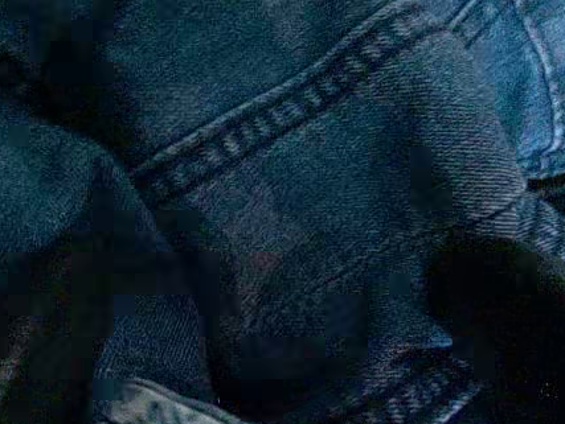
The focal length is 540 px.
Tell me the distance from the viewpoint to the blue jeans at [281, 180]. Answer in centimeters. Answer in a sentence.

The range from the camera to the blue jeans at [281, 180] is 10.7 centimeters.

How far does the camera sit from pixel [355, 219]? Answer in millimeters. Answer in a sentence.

The distance between the lens and pixel [355, 219] is 109 millimeters.

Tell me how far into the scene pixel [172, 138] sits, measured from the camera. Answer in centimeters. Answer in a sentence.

The depth of pixel [172, 138] is 10.3 centimeters.

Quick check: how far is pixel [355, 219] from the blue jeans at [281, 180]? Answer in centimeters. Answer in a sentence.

The segment joining pixel [355, 219] and the blue jeans at [281, 180] has a length of 1.7 centimeters.

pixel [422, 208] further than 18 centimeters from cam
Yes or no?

no

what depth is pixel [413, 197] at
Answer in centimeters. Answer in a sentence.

The camera sees pixel [413, 197] at a depth of 10.7 centimeters.

